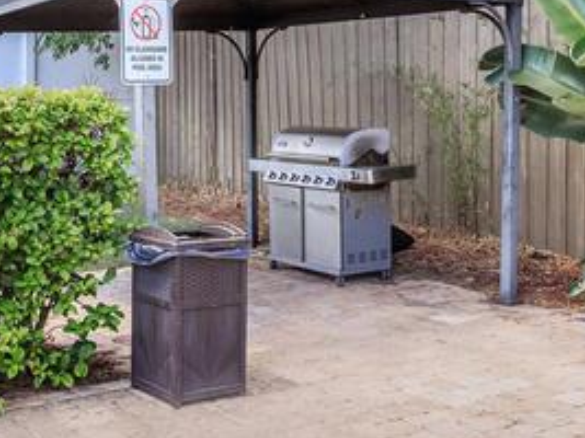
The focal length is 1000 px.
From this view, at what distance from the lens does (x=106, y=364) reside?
17.0 ft

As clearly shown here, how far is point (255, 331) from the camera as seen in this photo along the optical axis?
19.5 ft

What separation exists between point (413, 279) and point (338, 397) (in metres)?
2.93

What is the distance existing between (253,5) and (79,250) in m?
4.30

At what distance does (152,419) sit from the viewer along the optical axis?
434 centimetres

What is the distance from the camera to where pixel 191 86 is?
12136 mm

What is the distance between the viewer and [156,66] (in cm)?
462

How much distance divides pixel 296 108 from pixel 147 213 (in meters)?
5.47

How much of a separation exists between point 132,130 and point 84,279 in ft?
2.50

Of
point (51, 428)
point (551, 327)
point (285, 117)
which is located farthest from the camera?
point (285, 117)

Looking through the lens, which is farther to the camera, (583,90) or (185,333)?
(583,90)

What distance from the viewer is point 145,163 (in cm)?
477

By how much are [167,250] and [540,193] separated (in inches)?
166

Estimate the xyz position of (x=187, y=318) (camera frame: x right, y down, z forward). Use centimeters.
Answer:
(-48, 45, 451)

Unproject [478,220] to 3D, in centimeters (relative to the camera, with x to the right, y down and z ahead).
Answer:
(154, 0, 840)

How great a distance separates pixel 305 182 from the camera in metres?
7.34

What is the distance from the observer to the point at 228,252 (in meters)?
4.57

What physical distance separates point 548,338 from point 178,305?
7.92 ft

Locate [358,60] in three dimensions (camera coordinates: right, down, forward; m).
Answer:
(0.61, -1.49, 9.32)

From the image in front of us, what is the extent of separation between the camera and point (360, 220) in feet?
24.0

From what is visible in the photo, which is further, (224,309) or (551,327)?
(551,327)

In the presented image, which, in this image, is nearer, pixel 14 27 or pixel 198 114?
pixel 14 27

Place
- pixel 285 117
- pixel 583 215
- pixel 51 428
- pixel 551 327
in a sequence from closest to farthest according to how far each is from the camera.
pixel 51 428 → pixel 551 327 → pixel 583 215 → pixel 285 117
